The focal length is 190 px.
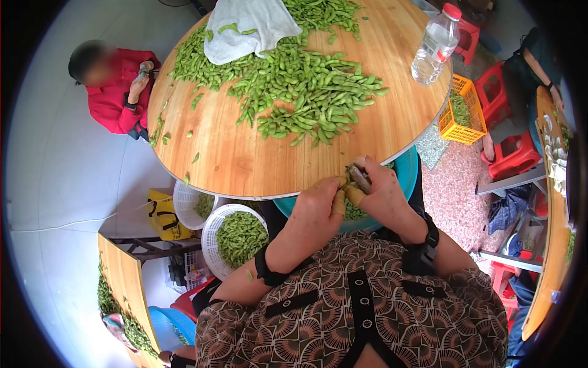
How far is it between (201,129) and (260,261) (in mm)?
369

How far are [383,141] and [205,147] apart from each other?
404mm

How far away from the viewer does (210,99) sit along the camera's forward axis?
0.459 m

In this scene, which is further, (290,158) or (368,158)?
(290,158)

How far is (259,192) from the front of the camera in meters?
0.369

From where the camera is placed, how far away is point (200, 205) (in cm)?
118.6

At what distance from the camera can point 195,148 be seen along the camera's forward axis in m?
0.439

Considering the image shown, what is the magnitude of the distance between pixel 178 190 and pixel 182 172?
81.2cm

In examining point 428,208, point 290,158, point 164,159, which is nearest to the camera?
point 290,158

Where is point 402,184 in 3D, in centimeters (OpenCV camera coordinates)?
(29.4, 1.0, 44.5)

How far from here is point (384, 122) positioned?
0.331m

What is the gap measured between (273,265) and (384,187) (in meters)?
0.187

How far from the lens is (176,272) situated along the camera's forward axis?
1.012 metres

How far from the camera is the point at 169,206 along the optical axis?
1.030m

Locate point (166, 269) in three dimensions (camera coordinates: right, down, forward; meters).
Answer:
(-0.924, 0.650, 1.036)

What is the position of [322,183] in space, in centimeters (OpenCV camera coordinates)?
(4.1, 0.4, 25.7)

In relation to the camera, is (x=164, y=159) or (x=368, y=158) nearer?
(x=368, y=158)

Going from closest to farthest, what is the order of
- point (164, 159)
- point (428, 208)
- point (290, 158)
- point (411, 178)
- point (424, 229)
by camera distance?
point (424, 229) → point (290, 158) → point (411, 178) → point (164, 159) → point (428, 208)

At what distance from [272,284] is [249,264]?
1.94 inches

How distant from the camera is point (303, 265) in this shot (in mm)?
282

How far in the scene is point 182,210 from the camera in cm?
107.5

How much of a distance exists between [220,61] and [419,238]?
61.4 cm

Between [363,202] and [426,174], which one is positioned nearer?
[363,202]
